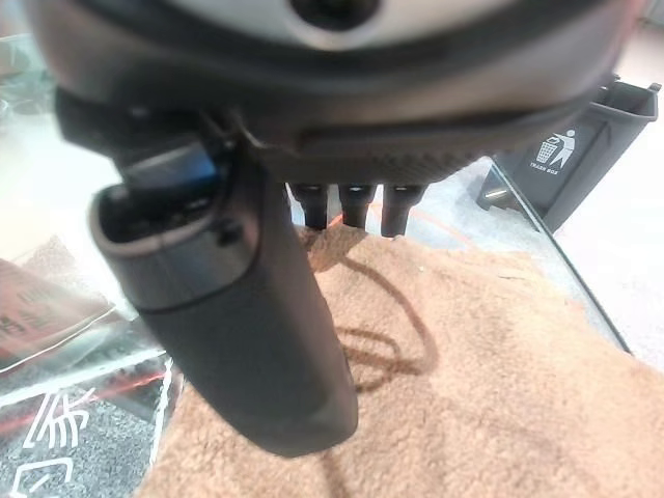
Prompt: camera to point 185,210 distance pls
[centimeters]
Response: 5.3 cm

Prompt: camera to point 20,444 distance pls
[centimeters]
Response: 14.1 cm

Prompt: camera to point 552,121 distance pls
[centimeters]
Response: 5.1 cm

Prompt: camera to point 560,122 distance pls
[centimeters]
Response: 5.2 cm

